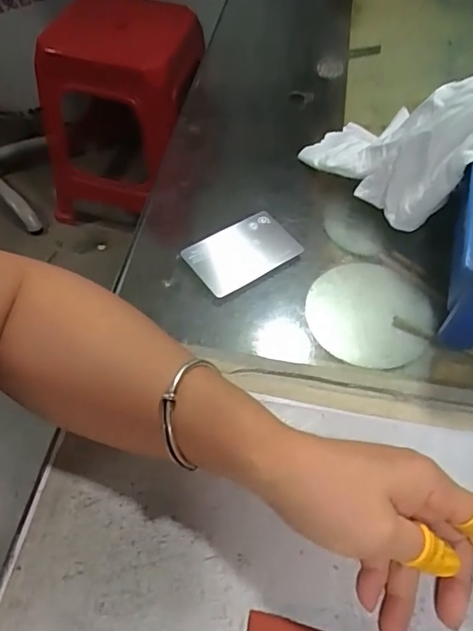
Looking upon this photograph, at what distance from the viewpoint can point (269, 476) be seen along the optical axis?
24.1 cm

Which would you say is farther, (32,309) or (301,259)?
(301,259)

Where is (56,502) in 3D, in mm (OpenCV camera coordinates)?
(-100, 104, 275)

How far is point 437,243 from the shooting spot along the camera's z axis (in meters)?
0.445

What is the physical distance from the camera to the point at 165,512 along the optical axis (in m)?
0.275

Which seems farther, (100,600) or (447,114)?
(447,114)

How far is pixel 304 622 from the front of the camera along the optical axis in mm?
249

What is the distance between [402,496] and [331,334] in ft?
0.497

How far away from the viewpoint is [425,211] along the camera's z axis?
371 millimetres

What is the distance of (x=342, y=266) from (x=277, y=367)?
123 millimetres

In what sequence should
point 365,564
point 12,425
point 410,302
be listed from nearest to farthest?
1. point 365,564
2. point 410,302
3. point 12,425

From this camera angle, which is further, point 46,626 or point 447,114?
point 447,114

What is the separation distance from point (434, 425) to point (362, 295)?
11.9 cm

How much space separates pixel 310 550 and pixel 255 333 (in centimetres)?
14.0

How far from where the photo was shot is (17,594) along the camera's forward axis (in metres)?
0.249

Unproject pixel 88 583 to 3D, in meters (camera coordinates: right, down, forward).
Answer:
(-0.076, 0.138, 0.254)

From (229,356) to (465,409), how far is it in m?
0.157

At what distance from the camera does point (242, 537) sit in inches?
10.64

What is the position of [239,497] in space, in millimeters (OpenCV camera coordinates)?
(2, 104, 282)

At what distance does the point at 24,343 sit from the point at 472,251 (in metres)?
0.258

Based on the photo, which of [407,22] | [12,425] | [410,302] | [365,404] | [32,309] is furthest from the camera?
[12,425]

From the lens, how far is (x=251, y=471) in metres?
0.244

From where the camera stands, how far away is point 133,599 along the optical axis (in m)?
0.251
